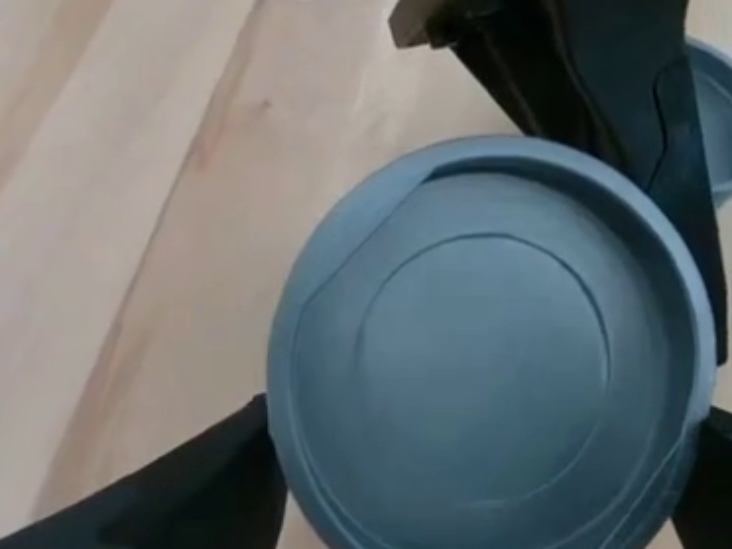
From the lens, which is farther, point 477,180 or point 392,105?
point 392,105

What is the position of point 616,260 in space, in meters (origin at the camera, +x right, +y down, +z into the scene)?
(0.038, -0.002, 0.094)

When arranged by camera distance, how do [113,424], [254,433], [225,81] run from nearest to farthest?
[254,433] < [113,424] < [225,81]

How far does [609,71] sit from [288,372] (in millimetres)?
61

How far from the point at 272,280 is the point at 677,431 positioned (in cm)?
12.9

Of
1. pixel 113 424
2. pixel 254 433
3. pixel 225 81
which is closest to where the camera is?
pixel 254 433

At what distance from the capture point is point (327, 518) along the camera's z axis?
0.086 m

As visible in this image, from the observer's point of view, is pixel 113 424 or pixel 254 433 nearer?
pixel 254 433

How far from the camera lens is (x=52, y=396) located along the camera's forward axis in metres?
0.174

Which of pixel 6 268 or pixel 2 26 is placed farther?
pixel 2 26

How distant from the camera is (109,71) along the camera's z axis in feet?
0.742

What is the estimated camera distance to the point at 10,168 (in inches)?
8.11

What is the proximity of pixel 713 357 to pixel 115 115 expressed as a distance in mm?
195

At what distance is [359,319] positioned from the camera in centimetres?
9.4

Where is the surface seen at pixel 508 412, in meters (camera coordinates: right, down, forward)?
(0.022, 0.021, 0.095)

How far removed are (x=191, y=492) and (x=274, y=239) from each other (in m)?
0.135

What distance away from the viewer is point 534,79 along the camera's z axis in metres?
0.089

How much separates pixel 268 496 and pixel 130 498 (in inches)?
1.03

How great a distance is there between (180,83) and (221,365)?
10.4cm

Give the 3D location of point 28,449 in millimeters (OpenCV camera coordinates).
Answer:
(-85, 45, 167)

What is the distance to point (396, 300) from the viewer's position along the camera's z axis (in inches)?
3.71

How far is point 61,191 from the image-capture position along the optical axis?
0.203 metres

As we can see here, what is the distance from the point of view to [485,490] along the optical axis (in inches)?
3.69
